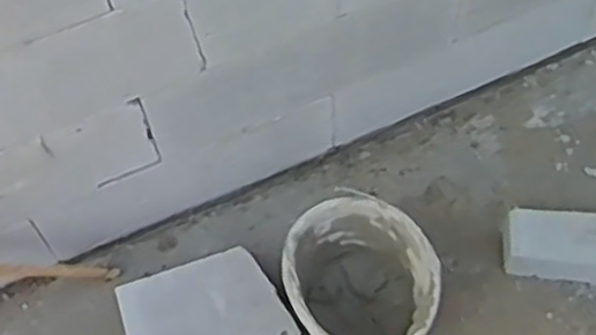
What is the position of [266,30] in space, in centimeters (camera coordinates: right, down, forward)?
(-5.2, -22.2, 131.4)

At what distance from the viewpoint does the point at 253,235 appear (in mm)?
1685

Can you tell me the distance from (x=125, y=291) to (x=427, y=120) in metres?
0.756

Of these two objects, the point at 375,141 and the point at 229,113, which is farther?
the point at 375,141

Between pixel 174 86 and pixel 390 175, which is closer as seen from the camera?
pixel 174 86

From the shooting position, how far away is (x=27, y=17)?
106.5 cm

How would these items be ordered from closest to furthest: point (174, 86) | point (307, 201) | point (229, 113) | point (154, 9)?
1. point (154, 9)
2. point (174, 86)
3. point (229, 113)
4. point (307, 201)

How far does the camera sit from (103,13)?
44.15 inches

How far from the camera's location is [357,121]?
66.34 inches

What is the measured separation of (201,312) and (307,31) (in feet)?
1.823

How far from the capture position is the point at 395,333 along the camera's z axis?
1509 millimetres

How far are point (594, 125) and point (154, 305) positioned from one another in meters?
0.998

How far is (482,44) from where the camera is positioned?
164.8 cm

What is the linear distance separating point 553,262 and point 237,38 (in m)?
0.751

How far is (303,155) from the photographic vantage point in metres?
1.685

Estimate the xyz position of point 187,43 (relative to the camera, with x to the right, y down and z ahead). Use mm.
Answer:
(-174, -195, 1264)

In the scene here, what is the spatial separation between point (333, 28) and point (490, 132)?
1.830 feet

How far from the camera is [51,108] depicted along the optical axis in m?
1.230

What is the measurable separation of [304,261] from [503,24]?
0.609 meters

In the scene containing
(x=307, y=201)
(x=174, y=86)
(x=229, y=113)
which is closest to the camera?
(x=174, y=86)

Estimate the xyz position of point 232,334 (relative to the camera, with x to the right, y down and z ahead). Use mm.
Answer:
(-120, 306, 1464)

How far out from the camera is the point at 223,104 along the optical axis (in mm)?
1428
